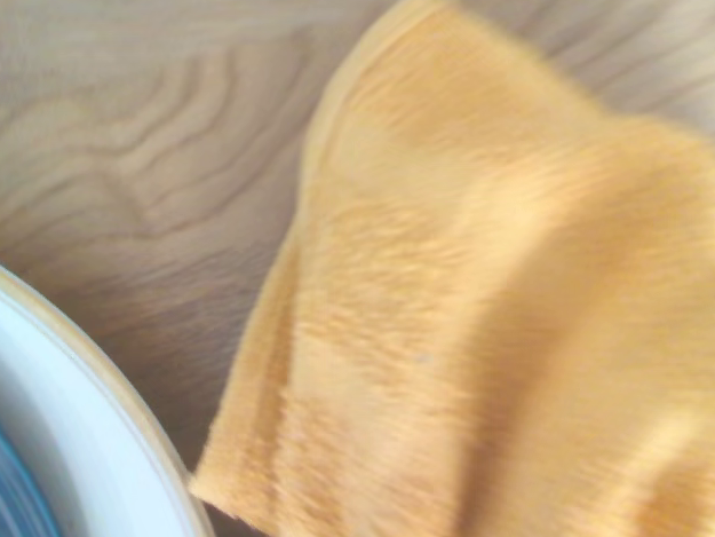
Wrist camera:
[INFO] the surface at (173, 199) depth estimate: 18.8 cm
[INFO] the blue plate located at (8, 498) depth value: 17.1 cm
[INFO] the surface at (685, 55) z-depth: 18.7 cm
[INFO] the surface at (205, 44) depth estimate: 18.4 cm
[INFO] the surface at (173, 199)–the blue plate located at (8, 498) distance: 8.5 cm
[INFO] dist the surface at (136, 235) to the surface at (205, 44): 5.4 cm
